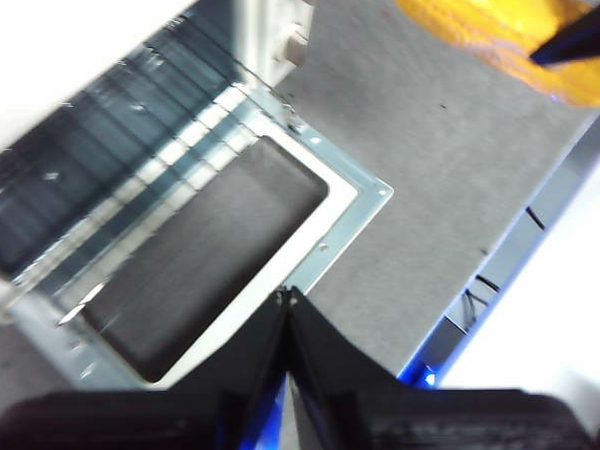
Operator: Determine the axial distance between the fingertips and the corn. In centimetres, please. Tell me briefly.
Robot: About 10.1 cm.
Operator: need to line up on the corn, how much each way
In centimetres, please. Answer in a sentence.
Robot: The move is 8.7 cm to the right and 8.1 cm up.
